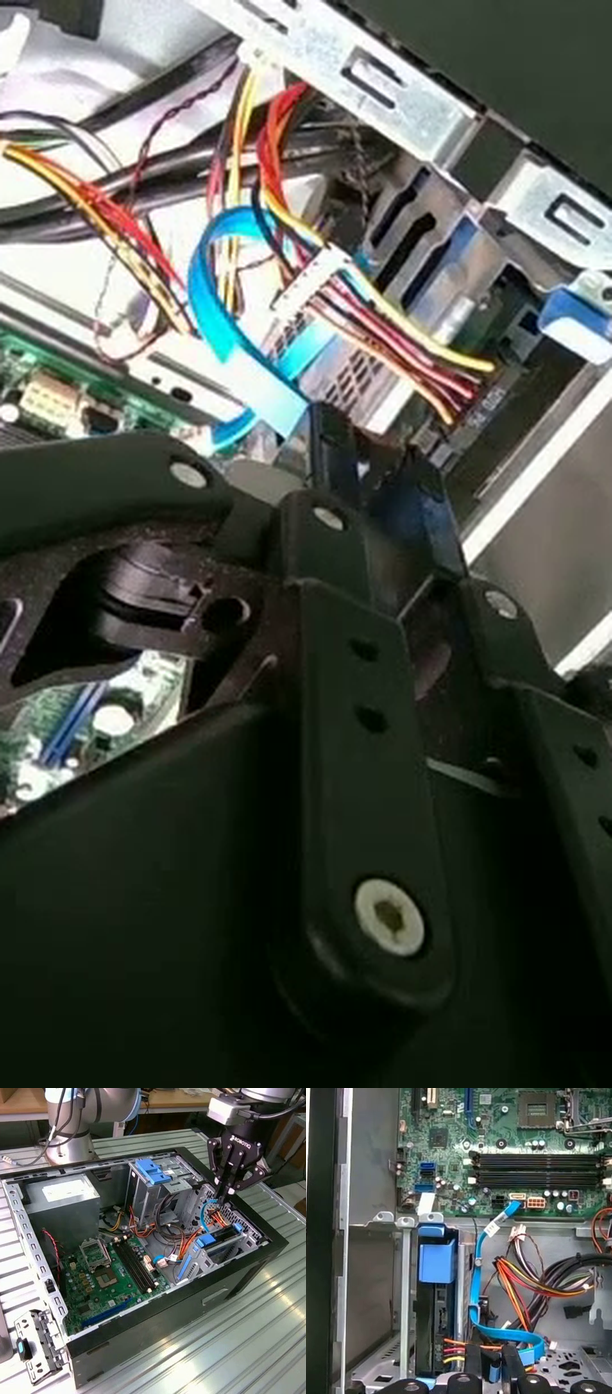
Q: What depth would a depth sensor at the camera report for the blue data ribbon at (476, 1282) in meters? Format: JSON
A: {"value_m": 0.286}
Q: For this image, determine the depth of the motherboard at (517, 1134). [meters] Format: JSON
A: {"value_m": 0.340}
Q: I'd like the distance from the camera to the disk at (433, 1307). [meters] Format: JSON
A: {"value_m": 0.217}
Q: Estimate depth: the red-and-yellow power leads at (525, 1283). [meters] Format: JSON
A: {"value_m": 0.279}
Q: What's nearer the camera in this picture, the spot at (452, 1233) or the spot at (603, 1189)? Format: JSON
A: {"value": "spot at (452, 1233)"}
Q: How much further from the lens than the spot at (313, 1166) is the spot at (389, 1312) in meters? Format: JSON
A: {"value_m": 0.144}
